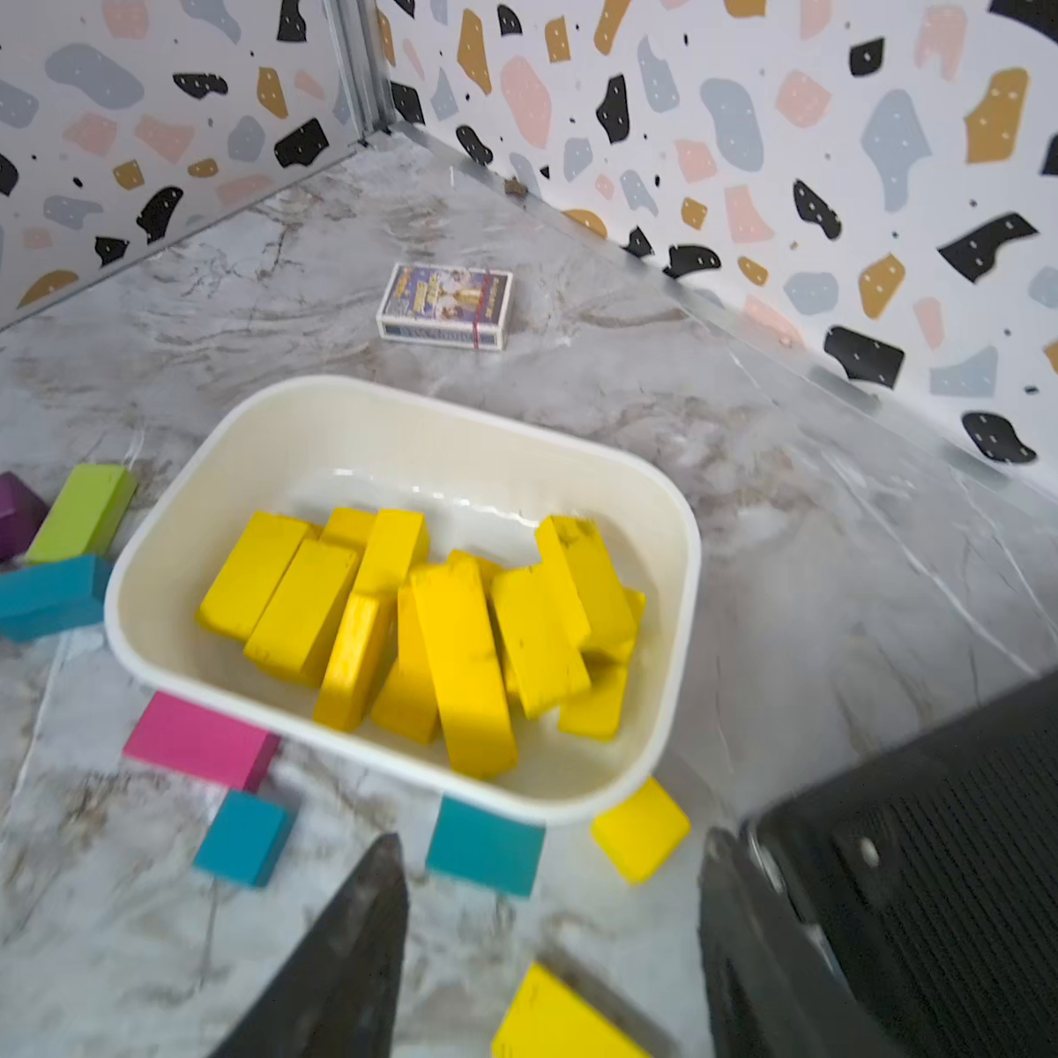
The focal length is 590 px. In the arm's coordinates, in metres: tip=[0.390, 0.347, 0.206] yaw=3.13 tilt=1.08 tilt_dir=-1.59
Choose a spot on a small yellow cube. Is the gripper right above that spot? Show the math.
Small yellow cube: pixel (552, 1026)
Spot straight below the gripper: (547, 933)
Offset right in the image: about 0.001 m
Offset up in the image: about -0.028 m
Image right, in the arm's axes = (cos(yaw), sin(yaw)) = (cos(3.13), sin(3.13)) = (-1.000, 0.012)
Image up, in the arm's axes = (-sin(yaw), cos(yaw)) = (-0.012, -1.000)
Move = offset right * image right + offset up * image up = 0.001 * (-1.000, 0.012) + (-0.028) * (-0.012, -1.000) = (-0.001, 0.028) m
Target = tip + move = (0.390, 0.347) + (-0.001, 0.028) = (0.389, 0.375) m
Distance to move = sqrt((-0.001)^2 + 0.028^2) = 0.028 m
Lined up (within 0.02 m)? 0.028 >= 0.02, so no
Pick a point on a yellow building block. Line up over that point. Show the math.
Yellow building block: pixel (270, 541)
Spot straight below the gripper: (547, 933)
Offset right in the image: about -0.143 m
Offset up in the image: about 0.150 m
Image right, in the arm's axes = (cos(yaw), sin(yaw)) = (cos(3.13), sin(3.13)) = (-1.000, 0.012)
Image up, in the arm's axes = (-sin(yaw), cos(yaw)) = (-0.012, -1.000)
Move = offset right * image right + offset up * image up = -0.143 * (-1.000, 0.012) + 0.150 * (-0.012, -1.000) = (0.141, -0.152) m
Target = tip + move = (0.390, 0.347) + (0.141, -0.152) = (0.531, 0.195) m
Distance to move = sqrt(0.141^2 + (-0.152)^2) = 0.207 m
Lined up before the move (within 0.02 m)? 0.207 >= 0.02, so no
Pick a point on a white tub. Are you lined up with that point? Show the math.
White tub: pixel (329, 443)
Spot straight below the gripper: (547, 933)
Offset right in the image: about -0.128 m
Offset up in the image: about 0.215 m
Image right, in the arm's axes = (cos(yaw), sin(yaw)) = (cos(3.13), sin(3.13)) = (-1.000, 0.012)
Image up, in the arm's axes = (-sin(yaw), cos(yaw)) = (-0.012, -1.000)
Move = offset right * image right + offset up * image up = -0.128 * (-1.000, 0.012) + 0.215 * (-0.012, -1.000) = (0.125, -0.217) m
Target = tip + move = (0.390, 0.347) + (0.125, -0.217) = (0.515, 0.130) m
Distance to move = sqrt(0.125^2 + (-0.217)^2) = 0.250 m
Lined up (within 0.02 m)? 0.250 >= 0.02, so no
